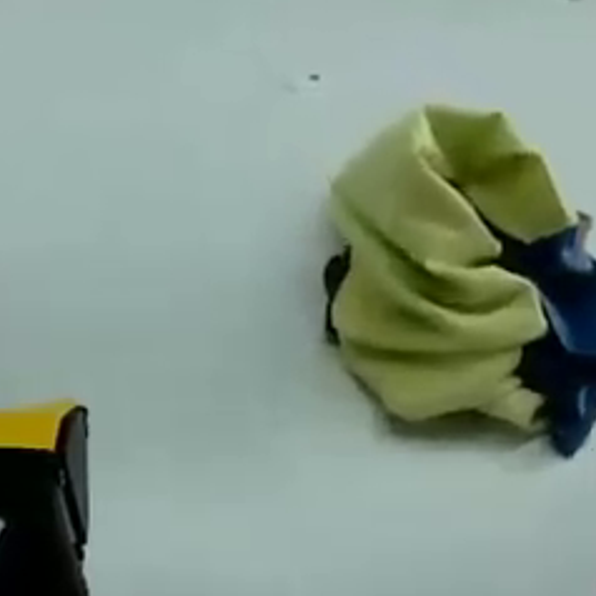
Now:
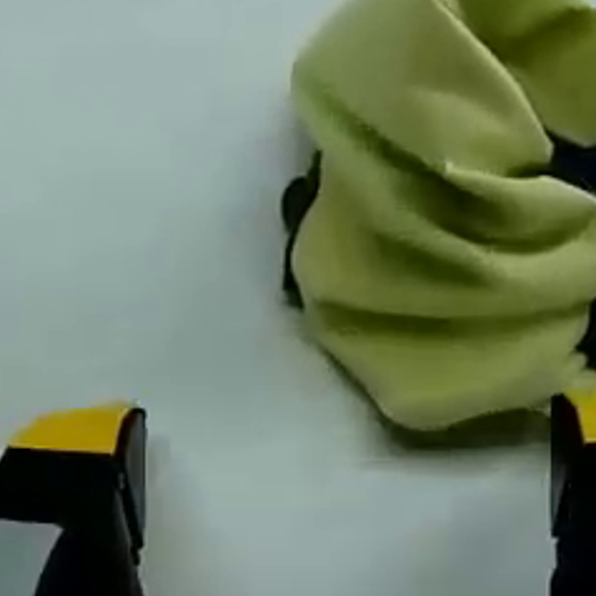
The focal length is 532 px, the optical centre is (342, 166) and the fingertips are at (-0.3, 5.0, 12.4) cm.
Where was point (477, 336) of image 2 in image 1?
[445, 363]
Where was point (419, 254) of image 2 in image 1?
[409, 312]
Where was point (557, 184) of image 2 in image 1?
[499, 271]
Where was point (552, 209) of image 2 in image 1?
[492, 288]
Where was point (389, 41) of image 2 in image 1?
[391, 182]
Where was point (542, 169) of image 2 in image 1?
[492, 260]
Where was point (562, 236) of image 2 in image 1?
[498, 304]
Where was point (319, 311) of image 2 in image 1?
[350, 346]
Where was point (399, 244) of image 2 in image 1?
[398, 305]
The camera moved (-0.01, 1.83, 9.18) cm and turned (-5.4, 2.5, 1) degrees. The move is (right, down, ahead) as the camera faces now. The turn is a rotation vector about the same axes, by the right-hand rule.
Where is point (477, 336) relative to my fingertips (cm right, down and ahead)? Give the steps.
Same point in image 1: (445, 363)
Lens distortion: large, but it has little effect on this depth
Without the rotation = (445, 363) rotated by (5.4, -2.5, -1) degrees = (421, 305)
Disparity in x = 421 − 477 = -56 px
Pixels from centre = 421 − 342 = 79 px
Depth = (focal length × move right − pixels from centre × move ahead) / disparity = (532 × (-0.01) − 79 × 9.18) / (-56) = (-5.32 − 725.22) / (-56) = -730.54 / (-56) = 13.0 cm
Right of the camera ≈ 3.5 cm
Down from the camera ≈ 4.4 cm
From the fingertips = (right, down, depth) − fingertips = (3.5, 4.4, 13.0) − (-0.3, 5.0, 12.4) = (3.8, -0.6, 0.6) cm
Is that point where the fingertips would close? maybe
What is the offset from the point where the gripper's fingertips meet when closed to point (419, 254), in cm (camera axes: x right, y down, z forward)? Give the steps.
Same point in image 1: (409, 312)
Lens distortion: too large to triangulate
Estimated depth ≈ 13.8 cm
Right of the camera = (x − centre x) × depth / focal length = (419 − 342) × 13.8 / 532 = 2.0 cm
Down from the camera = (y − centre y) × depth / focal length = (254 − 166) × 13.8 / 532 = 2.3 cm
From the fingertips = (right, down, depth) − fingertips = (2.0, 2.3, 13.8) − (-0.3, 5.0, 12.4) = (2.3, -2.7, 1.4) cm
Is that point where the fingertips would close? no
